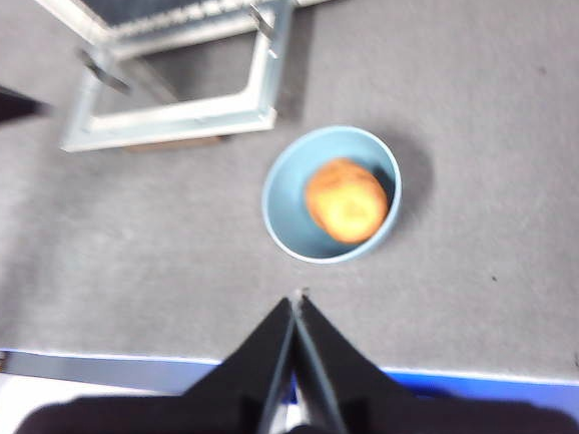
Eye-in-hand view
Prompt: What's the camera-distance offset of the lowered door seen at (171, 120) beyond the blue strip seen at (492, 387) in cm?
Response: It's 16.8 cm farther away.

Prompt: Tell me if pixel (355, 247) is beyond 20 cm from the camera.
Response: yes

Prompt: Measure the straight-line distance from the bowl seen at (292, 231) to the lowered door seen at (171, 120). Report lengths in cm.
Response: Looks like 20.1 cm.

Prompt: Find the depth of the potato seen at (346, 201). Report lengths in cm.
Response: I'd say 35.2 cm.

